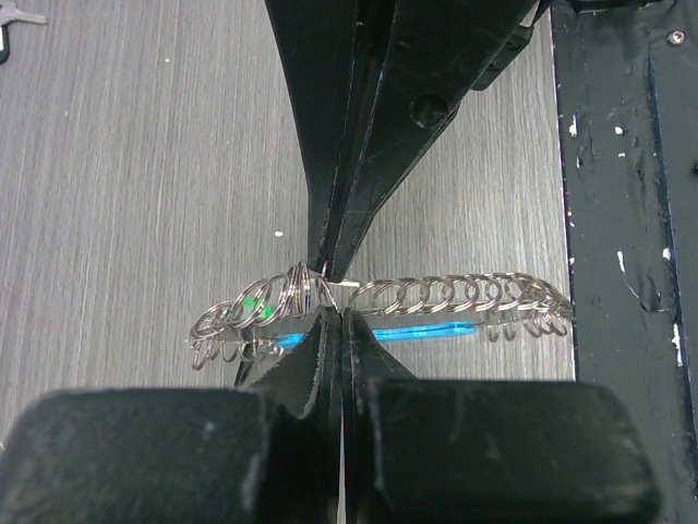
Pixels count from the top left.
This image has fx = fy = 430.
Prompt: Tell me which of point (539, 394) and point (397, 269) sits nearer to the lens. Answer in a sentence.
Response: The closer one is point (539, 394).

Prompt: what is distance of point (640, 292) to the camera
(in cm) Tell me briefly.
Response: Around 26.3 cm.

Prompt: camera to point (646, 338) distance pls
(in cm) Answer in a sentence.
Response: It's about 25.7 cm away.

Prompt: Let me know the depth of point (74, 83). (in cm) Answer in a sentence.
Response: The camera is 34.1 cm from point (74, 83).

Prompt: Point (646, 338) and point (74, 83): distance in cm? Tell me briefly.
Response: Just about 45.2 cm.

Prompt: Can you estimate how far point (660, 46) is from point (539, 394) in cm? Tell me briefly.
Response: Around 35.7 cm, point to point.

